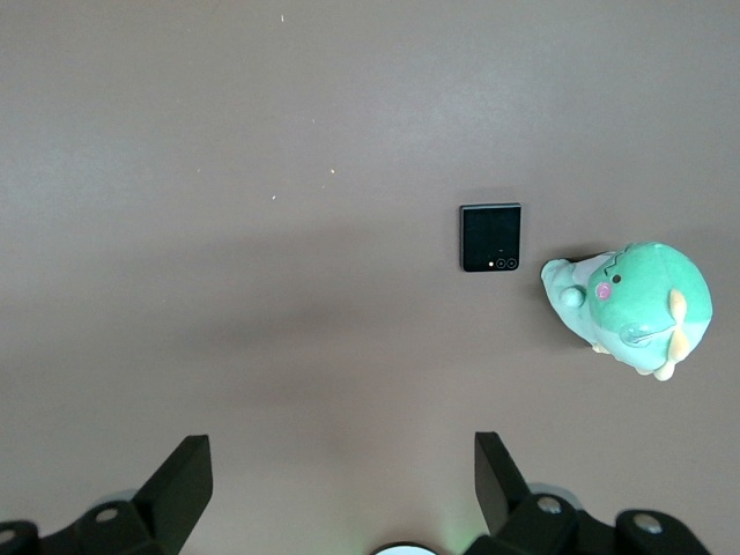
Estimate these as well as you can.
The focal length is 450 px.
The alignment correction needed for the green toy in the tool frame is twenty-six centimetres right and one centimetre up.
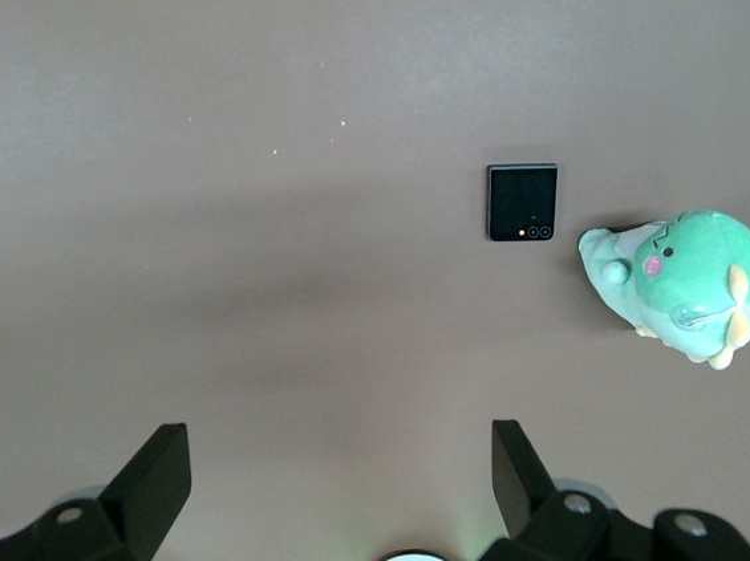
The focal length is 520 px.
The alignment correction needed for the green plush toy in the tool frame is twenty-seven centimetres right and one centimetre up.
